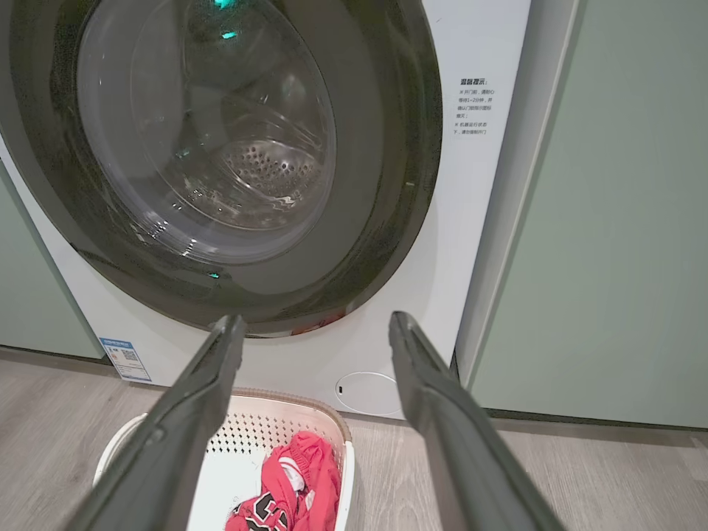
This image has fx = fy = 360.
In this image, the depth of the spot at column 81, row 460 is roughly 568 millimetres.
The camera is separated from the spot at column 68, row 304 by 562 millimetres.
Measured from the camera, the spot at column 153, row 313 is 546 millimetres away.
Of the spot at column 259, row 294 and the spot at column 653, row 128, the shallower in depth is the spot at column 653, row 128.
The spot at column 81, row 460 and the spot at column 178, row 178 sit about 534 millimetres from each other.
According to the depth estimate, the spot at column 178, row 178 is 442 millimetres from the camera.
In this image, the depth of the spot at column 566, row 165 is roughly 367 millimetres.
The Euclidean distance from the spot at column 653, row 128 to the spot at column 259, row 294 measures 432 millimetres.
